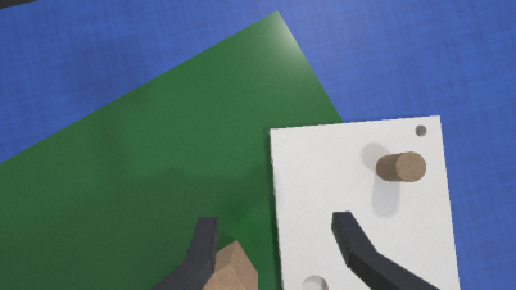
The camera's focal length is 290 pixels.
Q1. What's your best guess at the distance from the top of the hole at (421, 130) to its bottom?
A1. 0.9 cm

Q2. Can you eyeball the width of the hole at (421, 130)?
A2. 0.9 cm

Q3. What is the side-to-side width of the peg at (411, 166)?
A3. 1.9 cm

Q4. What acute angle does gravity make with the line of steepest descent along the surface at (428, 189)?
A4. 90°

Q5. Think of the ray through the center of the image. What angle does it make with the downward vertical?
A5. 6°

